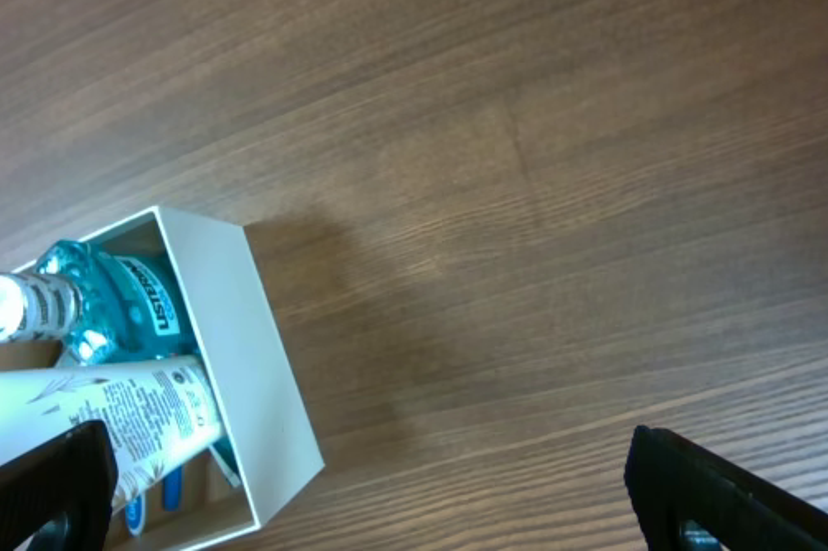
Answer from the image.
### State the distance between the gripper fingertips and the box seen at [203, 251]. Round it.
I estimate 26cm.

